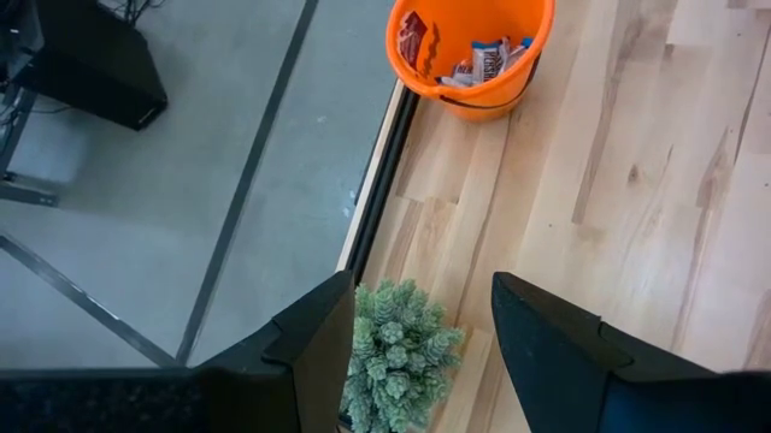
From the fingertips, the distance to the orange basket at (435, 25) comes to 44.2 cm.
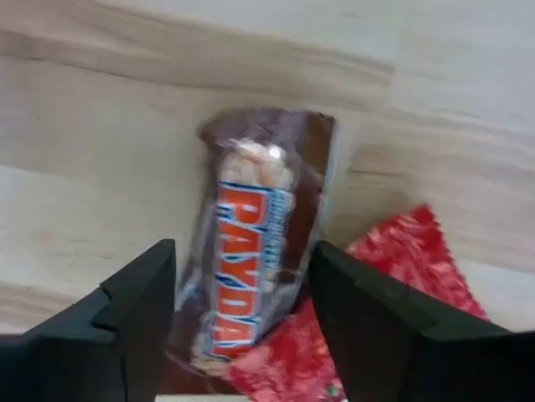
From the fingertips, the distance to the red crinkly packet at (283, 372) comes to 4.0 cm.
